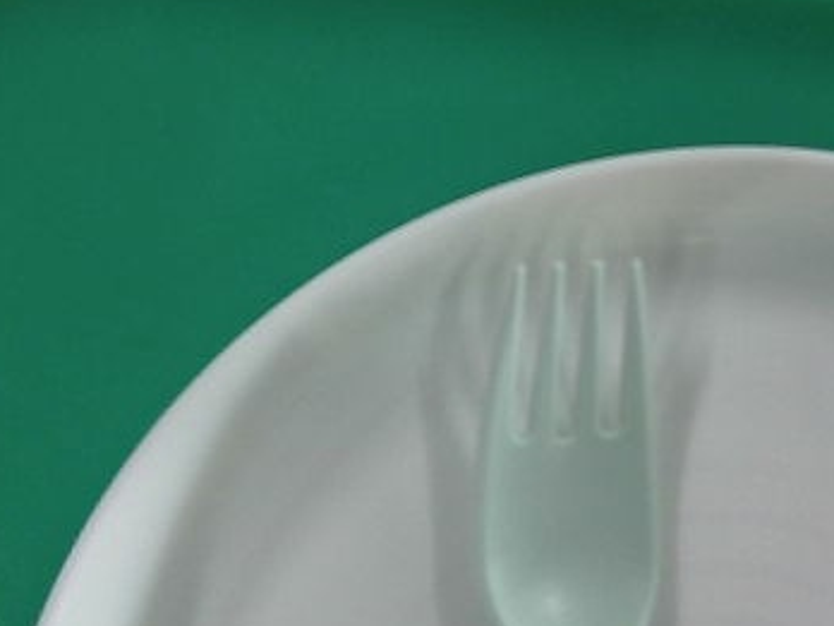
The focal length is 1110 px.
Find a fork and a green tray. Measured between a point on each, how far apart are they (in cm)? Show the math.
Fork: at (569, 490), depth: about 16.6 cm
Green tray: at (137, 1), depth: about 17.7 cm
Offset in the image plane: about 10.1 cm
Depth offset = 17.7 - 16.6 = 1.1 cm
Straight-line distance = sqrt(offset in the image plane^2 + depth offset^2) = sqrt(10.1^2 + 1.1^2) = 10.2 cm
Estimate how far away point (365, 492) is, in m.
0.17
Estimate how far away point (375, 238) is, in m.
0.18
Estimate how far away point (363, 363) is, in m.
0.17
